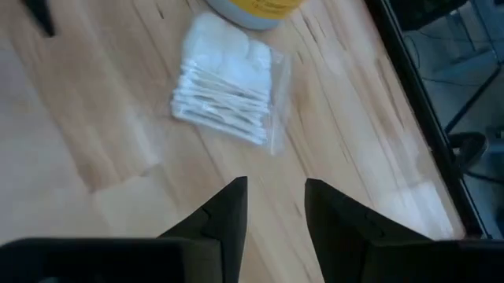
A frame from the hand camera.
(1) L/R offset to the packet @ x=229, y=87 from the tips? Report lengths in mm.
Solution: 29 to the left
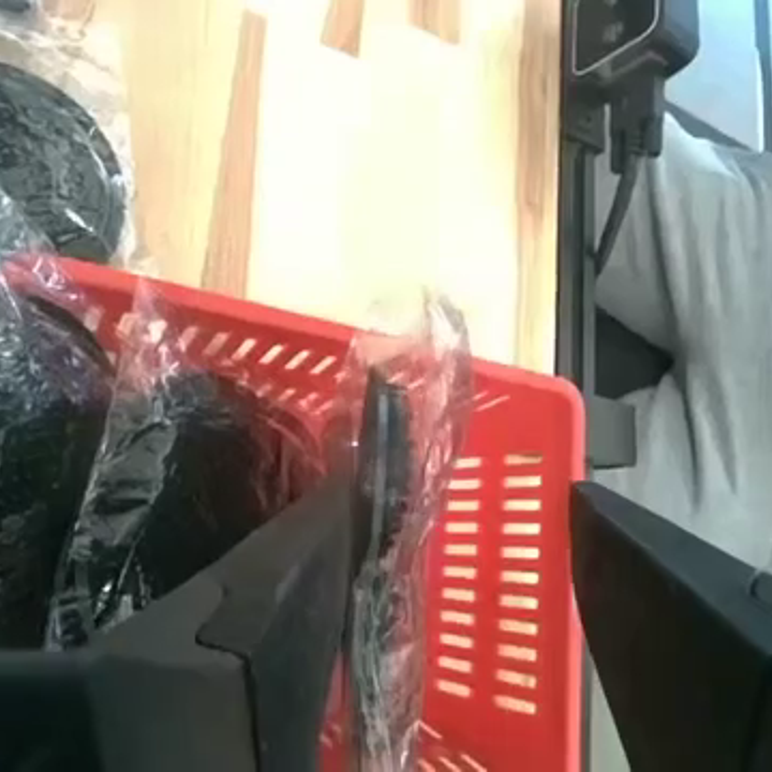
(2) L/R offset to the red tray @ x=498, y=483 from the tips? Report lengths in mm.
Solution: 19 to the right
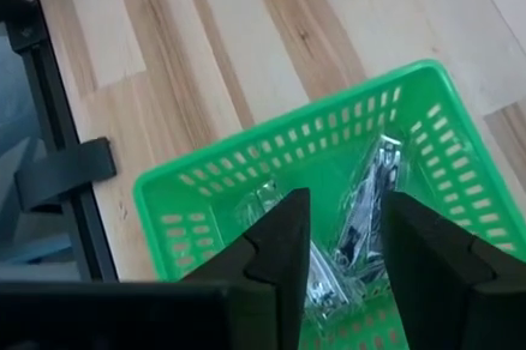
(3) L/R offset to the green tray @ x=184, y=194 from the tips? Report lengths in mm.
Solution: 75 to the left
